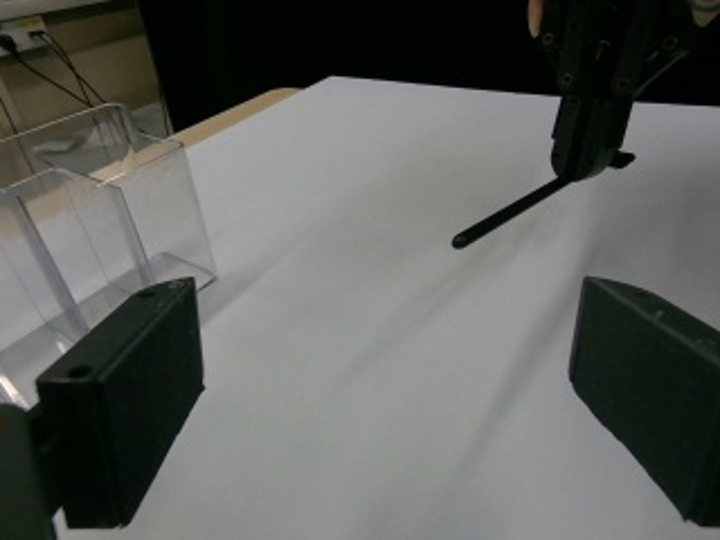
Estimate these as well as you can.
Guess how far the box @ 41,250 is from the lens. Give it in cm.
Around 20.2 centimeters
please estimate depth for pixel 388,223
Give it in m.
Around 0.342 meters
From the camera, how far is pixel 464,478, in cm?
Around 18.7 centimeters
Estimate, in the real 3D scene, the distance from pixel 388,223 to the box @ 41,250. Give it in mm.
Around 209 millimeters
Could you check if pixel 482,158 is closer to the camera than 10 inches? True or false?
False
